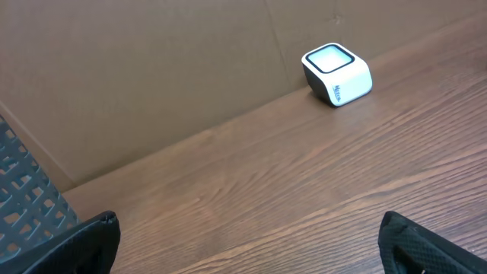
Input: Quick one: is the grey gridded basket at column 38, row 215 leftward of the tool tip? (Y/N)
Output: Y
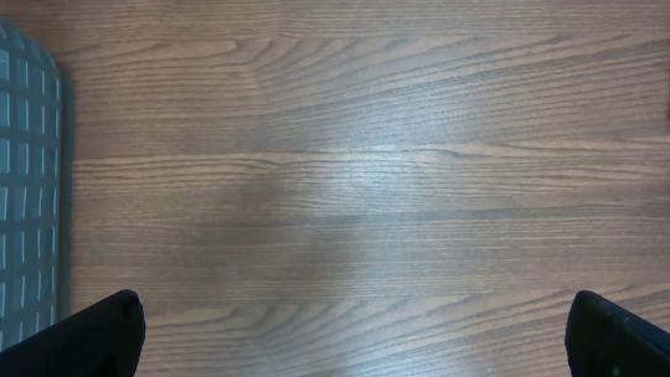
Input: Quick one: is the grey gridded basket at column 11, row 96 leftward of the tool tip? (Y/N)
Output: Y
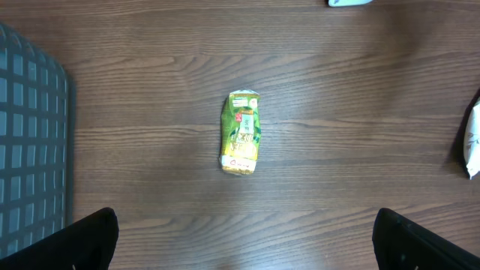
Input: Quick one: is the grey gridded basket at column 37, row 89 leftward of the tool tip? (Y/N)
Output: Y
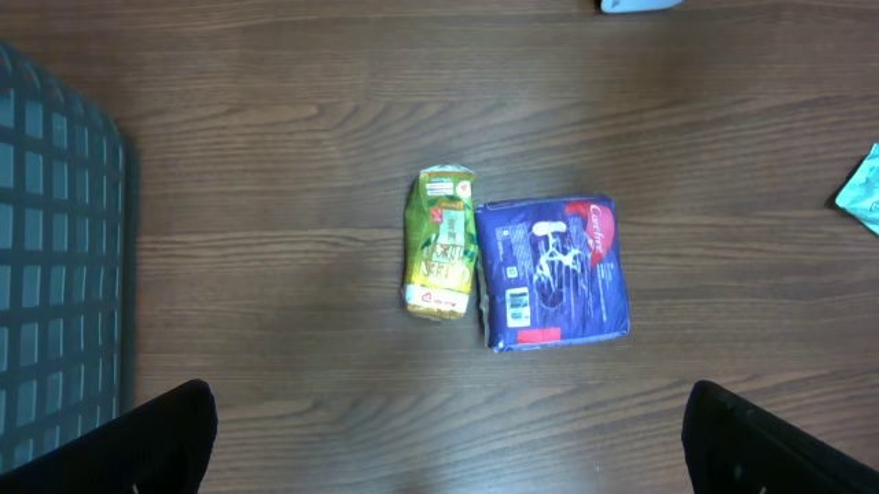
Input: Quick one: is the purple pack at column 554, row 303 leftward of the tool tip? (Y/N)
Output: N
